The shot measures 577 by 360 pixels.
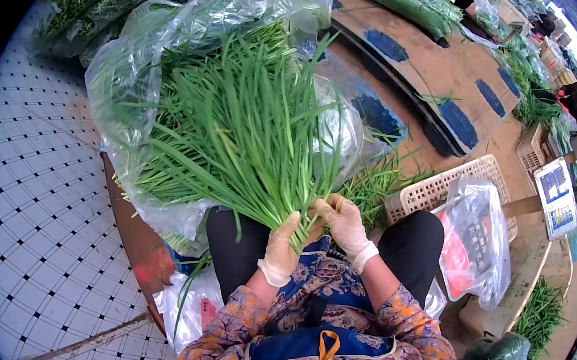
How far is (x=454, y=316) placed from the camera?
0.660 meters

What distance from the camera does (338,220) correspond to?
13.79 inches

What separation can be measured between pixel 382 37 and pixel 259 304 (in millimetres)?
1150

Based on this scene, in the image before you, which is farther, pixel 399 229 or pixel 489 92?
pixel 489 92

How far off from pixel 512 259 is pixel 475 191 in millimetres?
641

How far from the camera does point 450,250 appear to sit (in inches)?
19.15

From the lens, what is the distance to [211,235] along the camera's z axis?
43.6 cm

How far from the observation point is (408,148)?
0.878 metres

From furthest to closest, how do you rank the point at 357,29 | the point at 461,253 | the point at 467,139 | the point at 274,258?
the point at 357,29 → the point at 467,139 → the point at 461,253 → the point at 274,258

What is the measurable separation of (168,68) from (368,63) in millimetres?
880

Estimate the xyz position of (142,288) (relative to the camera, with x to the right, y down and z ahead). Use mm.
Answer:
(-680, 461, 770)

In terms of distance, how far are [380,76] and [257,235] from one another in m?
0.914

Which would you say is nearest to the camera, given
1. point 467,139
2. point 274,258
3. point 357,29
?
point 274,258

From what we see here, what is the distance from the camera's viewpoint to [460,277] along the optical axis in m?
0.456

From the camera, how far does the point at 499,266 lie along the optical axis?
33.3 centimetres

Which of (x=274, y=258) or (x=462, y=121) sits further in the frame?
(x=462, y=121)

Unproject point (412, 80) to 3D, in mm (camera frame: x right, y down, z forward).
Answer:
(487, -426, 741)

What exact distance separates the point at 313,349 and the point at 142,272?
3.092ft

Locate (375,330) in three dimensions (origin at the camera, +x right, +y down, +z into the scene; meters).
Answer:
(0.160, 0.277, 0.322)

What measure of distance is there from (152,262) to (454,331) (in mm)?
1436

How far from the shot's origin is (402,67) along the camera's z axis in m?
0.761

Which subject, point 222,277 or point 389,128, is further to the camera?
point 389,128

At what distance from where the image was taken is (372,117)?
2.801 feet
